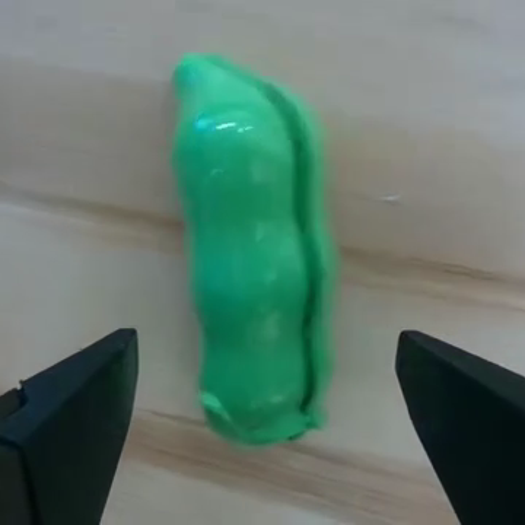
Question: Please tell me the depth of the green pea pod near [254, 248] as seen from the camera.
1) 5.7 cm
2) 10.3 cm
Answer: 2) 10.3 cm

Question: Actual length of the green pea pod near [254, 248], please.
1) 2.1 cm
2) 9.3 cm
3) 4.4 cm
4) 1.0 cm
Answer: 2) 9.3 cm

